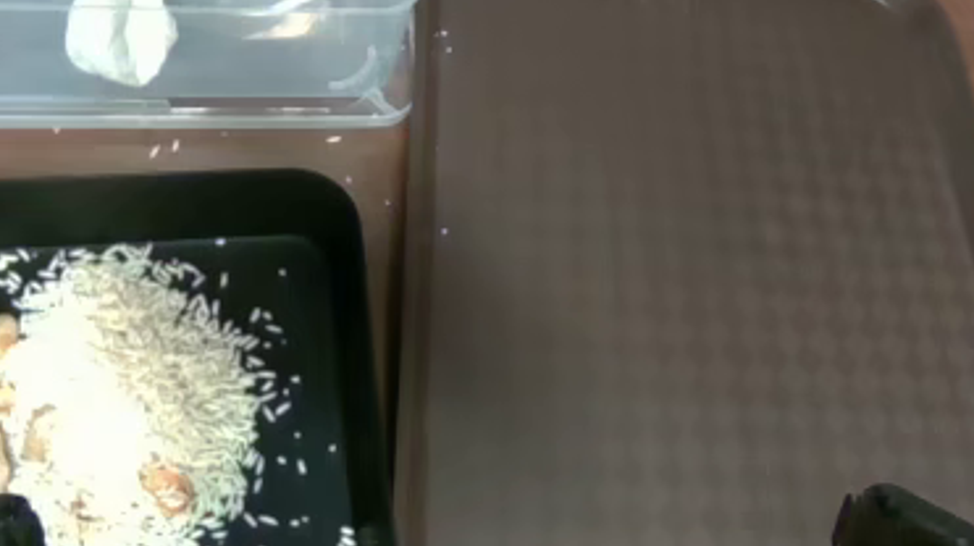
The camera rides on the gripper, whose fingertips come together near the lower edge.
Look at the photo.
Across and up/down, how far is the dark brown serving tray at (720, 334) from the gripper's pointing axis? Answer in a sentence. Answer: It's 12.5 cm to the right and 13.3 cm down in the gripper's frame.
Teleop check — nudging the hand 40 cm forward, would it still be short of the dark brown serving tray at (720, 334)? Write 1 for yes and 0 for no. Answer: 0
